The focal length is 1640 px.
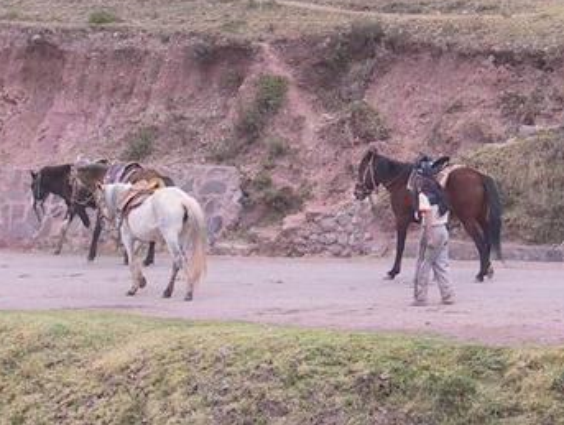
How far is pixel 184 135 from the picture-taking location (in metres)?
30.6

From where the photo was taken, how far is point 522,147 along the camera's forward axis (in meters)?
25.6

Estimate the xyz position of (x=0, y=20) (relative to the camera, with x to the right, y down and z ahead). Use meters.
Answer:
(-6.13, -4.18, 36.13)

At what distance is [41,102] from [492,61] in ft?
32.8

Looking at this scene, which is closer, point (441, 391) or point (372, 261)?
point (441, 391)

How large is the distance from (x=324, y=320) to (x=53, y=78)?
18.9 metres

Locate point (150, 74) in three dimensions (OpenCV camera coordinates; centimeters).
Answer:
(-259, -271, 3252)

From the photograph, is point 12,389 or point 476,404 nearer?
point 476,404

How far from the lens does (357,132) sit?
28470 millimetres

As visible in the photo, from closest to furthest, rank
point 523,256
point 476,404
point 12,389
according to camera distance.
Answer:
point 476,404 < point 12,389 < point 523,256

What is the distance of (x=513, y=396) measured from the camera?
1210 cm

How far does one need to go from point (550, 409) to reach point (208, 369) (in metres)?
3.32

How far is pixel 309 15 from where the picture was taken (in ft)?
109

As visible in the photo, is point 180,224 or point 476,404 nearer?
point 476,404

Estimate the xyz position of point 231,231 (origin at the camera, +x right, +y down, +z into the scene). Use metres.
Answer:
(-0.83, 0.31, 27.10)

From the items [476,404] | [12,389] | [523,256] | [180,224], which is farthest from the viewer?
[523,256]

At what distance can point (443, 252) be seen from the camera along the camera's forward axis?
1744 centimetres

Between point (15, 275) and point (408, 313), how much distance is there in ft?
29.0

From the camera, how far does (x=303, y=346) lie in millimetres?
13748

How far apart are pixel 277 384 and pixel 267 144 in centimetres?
1604

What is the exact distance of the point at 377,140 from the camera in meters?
28.2

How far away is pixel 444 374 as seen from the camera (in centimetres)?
1253

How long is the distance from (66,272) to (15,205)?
4.99 m
